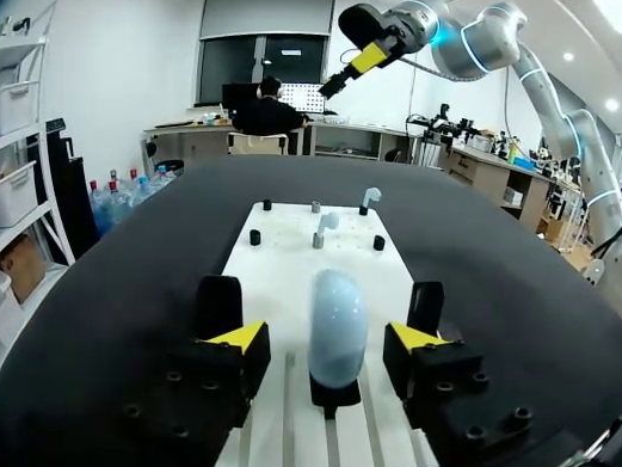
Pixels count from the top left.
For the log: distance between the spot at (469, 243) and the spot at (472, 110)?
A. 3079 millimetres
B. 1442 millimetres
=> A
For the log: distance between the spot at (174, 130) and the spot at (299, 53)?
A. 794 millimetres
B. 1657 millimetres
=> B
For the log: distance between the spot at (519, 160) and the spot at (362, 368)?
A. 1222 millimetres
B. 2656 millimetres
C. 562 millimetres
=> B
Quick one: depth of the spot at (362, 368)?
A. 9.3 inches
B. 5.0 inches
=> B
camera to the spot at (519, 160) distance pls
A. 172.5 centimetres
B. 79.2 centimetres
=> A
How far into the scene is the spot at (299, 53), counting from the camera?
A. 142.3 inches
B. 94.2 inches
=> B
